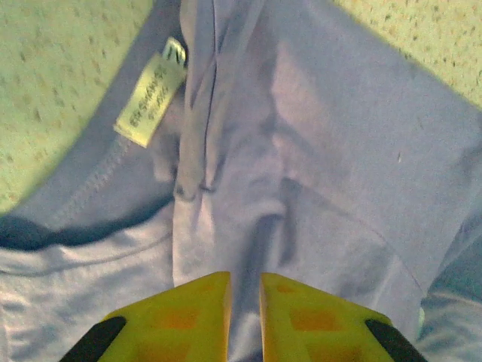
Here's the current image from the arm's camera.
Is the gripper pointing at the cloth at (310, 158) tightly enough, meaning within 5 cm? True or false?
Answer:
true
Robot self-check: advance 10 cm in gripper direction; still short of the cloth at (310, 158)? True or false?
Answer:
false
